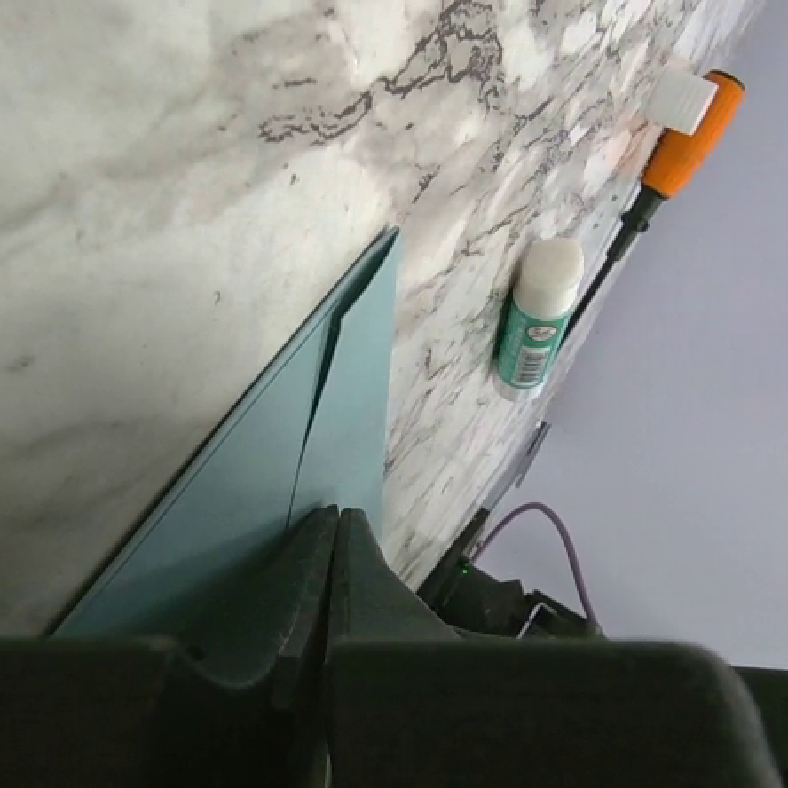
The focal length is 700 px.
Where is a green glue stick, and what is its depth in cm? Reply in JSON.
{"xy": [549, 279], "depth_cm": 20.0}
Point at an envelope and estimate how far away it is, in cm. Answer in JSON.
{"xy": [297, 448], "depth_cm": 11.5}
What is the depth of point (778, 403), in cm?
69.0
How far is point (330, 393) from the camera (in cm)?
11.7
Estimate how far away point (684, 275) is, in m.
0.683
